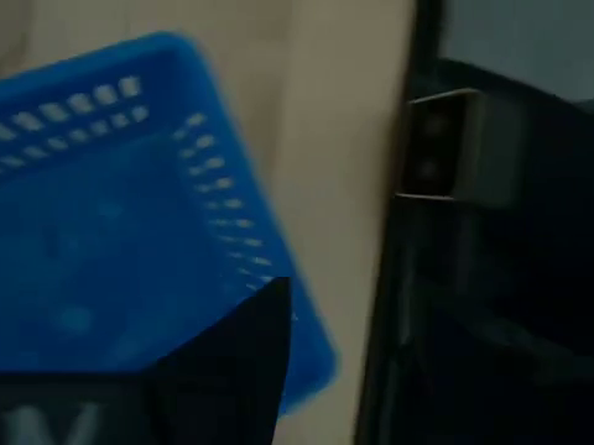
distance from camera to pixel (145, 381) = 3.6 cm.
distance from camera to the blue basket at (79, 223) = 16.7 cm.
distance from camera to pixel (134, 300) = 17.5 cm.
